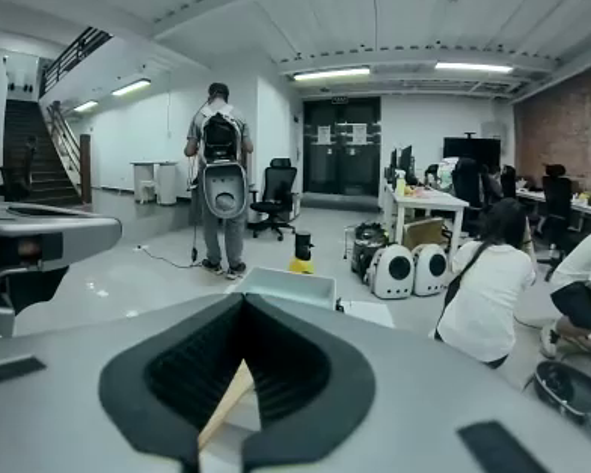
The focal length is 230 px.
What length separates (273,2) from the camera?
1.625 metres

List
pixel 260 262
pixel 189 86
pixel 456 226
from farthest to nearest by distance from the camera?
pixel 189 86
pixel 260 262
pixel 456 226

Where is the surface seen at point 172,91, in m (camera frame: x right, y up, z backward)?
(-2.112, 2.524, -3.085)

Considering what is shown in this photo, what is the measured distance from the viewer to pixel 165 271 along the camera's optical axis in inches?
75.92

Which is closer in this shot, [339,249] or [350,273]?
[350,273]

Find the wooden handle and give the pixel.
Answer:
(225, 402)

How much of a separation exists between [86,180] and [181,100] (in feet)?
7.353

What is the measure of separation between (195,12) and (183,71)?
1.791 meters

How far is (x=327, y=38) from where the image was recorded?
2.450 metres

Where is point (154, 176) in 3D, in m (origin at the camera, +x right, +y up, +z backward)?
(-2.441, 0.974, -3.386)

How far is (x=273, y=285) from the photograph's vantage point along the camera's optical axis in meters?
0.431

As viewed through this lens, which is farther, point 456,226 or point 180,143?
point 180,143

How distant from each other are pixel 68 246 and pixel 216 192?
1.645 m

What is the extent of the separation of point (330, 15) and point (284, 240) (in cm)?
284.8

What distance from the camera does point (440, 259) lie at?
1.831 meters

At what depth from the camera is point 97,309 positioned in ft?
4.161

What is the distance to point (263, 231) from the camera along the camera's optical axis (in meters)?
3.262

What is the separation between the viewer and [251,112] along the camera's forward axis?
288.8 centimetres
